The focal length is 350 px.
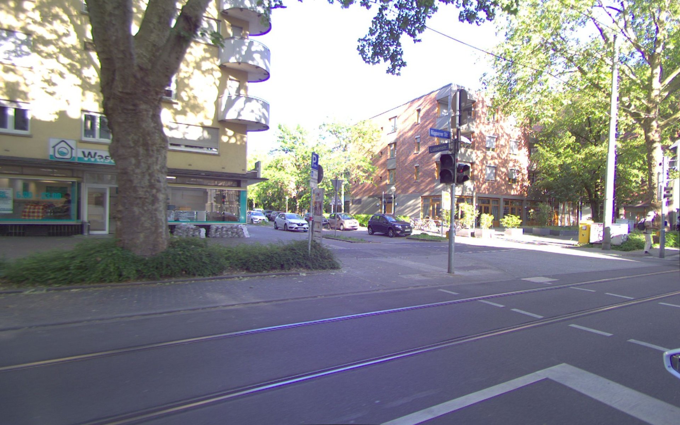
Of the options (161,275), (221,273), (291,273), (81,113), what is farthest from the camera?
(81,113)

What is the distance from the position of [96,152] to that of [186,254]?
1112 cm

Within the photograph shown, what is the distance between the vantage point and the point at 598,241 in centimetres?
1689

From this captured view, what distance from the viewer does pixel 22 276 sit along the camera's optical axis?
636 cm

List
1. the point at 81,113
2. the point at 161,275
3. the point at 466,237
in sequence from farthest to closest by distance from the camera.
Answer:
the point at 466,237 > the point at 81,113 > the point at 161,275

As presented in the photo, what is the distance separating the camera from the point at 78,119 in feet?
50.7

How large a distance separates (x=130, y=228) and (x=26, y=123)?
40.8 feet

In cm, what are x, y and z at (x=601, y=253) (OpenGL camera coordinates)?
(1056, -149, -1420)

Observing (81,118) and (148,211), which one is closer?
(148,211)

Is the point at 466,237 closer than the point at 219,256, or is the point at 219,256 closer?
the point at 219,256

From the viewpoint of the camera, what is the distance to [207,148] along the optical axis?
1813 cm

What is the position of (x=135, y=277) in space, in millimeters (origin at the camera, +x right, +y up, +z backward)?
(-4077, -1192, -6877)

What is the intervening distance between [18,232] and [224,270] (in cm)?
1243

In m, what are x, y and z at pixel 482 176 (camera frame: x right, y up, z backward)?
(14.53, 3.86, -36.34)

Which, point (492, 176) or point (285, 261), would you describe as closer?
point (285, 261)

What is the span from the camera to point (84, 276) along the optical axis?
21.2 ft

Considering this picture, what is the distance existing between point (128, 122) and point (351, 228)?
24482 mm

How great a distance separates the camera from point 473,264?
1060 cm

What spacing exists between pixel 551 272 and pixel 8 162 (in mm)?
20462

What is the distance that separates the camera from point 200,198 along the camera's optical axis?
886 inches

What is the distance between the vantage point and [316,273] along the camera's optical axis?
8.36m

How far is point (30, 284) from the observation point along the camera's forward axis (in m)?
6.25

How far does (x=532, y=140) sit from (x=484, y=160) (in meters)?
8.44
